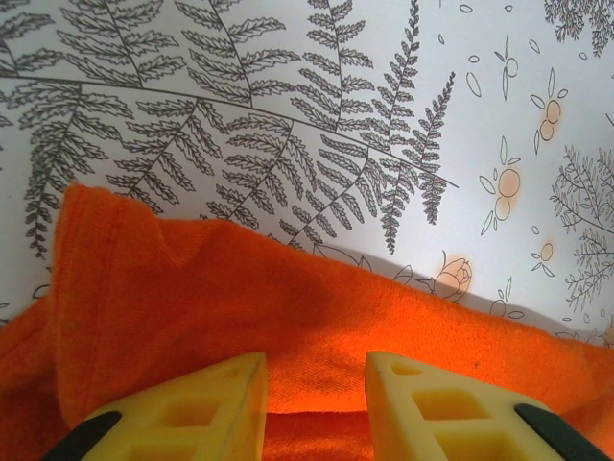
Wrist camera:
Depth-wise, the spot at pixel column 596, row 328 or the orange shirt located at column 289, row 327: which comes first?
the orange shirt located at column 289, row 327
I'm wondering how far the spot at pixel column 53, row 427 is from the orange shirt located at column 289, row 327. Give it in centimetres.
5.3 cm
Measure the straight-line distance from the spot at pixel column 389, row 252 to the spot at pixel column 78, row 376. Give it in centimetres.
8.8 cm
How far does the spot at pixel column 253, row 61 lie from the point of view of this shot (centimetres)?
9.0 cm
What depth does the camera see the spot at pixel column 263, row 380 at (centimetres)?
8.6 cm
Which of the spot at pixel column 78, row 376 and the spot at pixel column 389, row 252 is at the greater distance from the camera?
the spot at pixel column 389, row 252
